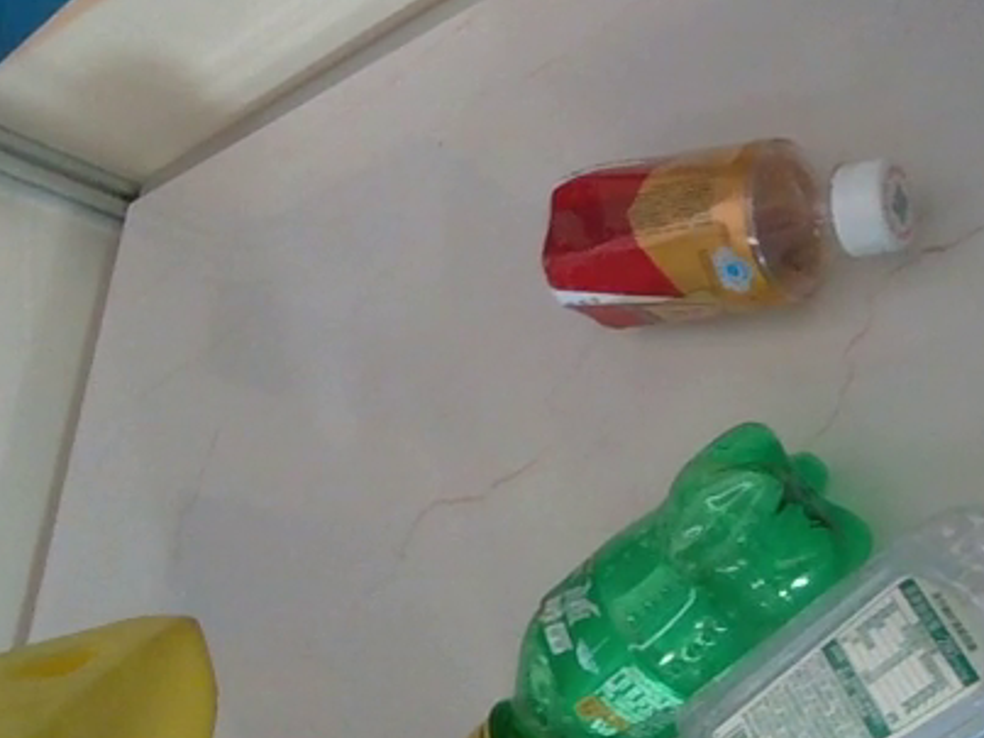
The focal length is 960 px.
1. Tell me: which way should the gripper move sideways to avoid the red-and-gold bottle @ (697, 235), left or right?
(A) left (B) right
(A)
2. In the wrist camera image, which vertical direction is the red-and-gold bottle @ (697, 235) from the green bottle @ (672, 607)? Select down or up.
(A) up (B) down
(A)
3. Would a 0.11 m advance along the gripper axis move the fingertips beyond the level of the green bottle @ (672, 607)?
(A) Yes (B) No
(B)
